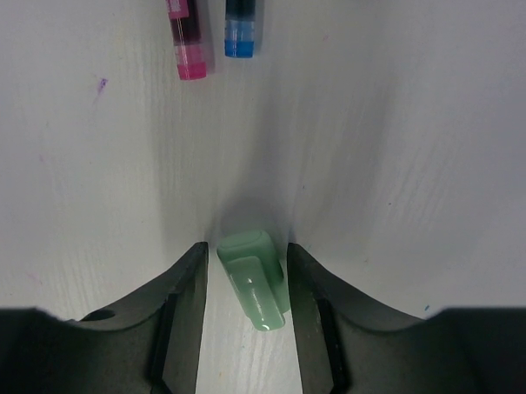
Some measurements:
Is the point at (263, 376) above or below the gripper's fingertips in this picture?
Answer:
below
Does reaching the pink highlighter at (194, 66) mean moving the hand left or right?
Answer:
left
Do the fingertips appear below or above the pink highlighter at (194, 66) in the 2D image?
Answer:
below
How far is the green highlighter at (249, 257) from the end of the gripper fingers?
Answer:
1.2 cm
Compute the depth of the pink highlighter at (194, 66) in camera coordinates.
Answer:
11.3 cm
